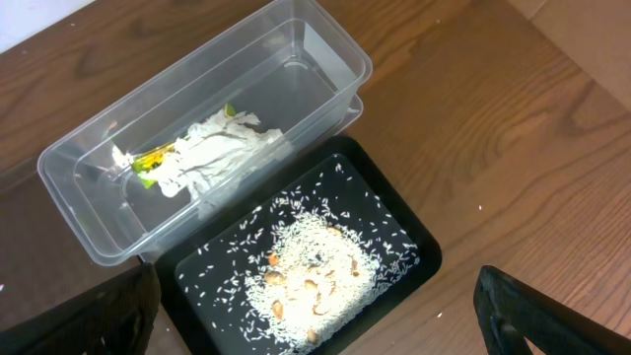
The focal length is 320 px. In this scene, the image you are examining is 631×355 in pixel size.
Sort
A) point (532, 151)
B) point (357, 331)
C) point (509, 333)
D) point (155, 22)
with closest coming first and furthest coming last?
1. point (509, 333)
2. point (357, 331)
3. point (532, 151)
4. point (155, 22)

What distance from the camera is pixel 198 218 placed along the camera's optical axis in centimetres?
35.1

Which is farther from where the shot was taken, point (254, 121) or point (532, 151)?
point (532, 151)

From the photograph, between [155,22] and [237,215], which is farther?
[155,22]

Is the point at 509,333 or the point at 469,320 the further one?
the point at 469,320

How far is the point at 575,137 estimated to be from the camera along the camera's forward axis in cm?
42.8

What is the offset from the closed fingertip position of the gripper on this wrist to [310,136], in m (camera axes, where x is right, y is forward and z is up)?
(-0.003, 0.285, 0.082)

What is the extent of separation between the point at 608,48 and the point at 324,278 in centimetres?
48.7

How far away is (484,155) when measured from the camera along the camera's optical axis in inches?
16.51

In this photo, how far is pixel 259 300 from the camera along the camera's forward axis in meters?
0.365

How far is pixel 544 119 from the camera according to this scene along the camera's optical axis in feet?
1.423

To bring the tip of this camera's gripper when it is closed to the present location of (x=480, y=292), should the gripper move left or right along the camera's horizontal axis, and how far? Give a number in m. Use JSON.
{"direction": "right", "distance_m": 0.049}

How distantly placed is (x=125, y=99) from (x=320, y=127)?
206mm

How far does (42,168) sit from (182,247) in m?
0.153

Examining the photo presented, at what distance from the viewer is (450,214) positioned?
15.71 inches

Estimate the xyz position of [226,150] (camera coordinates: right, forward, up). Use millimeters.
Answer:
(-101, 375, 30)

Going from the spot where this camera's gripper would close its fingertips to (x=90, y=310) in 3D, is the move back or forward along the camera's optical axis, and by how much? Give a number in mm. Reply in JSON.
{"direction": "back", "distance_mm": 26}

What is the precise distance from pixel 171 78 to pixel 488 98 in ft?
1.329

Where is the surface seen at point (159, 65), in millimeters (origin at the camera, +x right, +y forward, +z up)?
(-212, 439, 153)

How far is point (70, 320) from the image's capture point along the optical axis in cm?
6.4

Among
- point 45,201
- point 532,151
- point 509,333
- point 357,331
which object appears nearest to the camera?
point 509,333

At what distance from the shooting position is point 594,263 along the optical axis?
38.8 cm

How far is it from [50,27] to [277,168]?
389mm

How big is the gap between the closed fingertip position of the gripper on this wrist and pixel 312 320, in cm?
29.5

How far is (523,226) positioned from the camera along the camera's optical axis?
39.7 centimetres

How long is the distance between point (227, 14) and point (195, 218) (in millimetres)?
305

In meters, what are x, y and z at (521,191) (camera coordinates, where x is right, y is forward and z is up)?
(0.268, 0.408, -0.020)
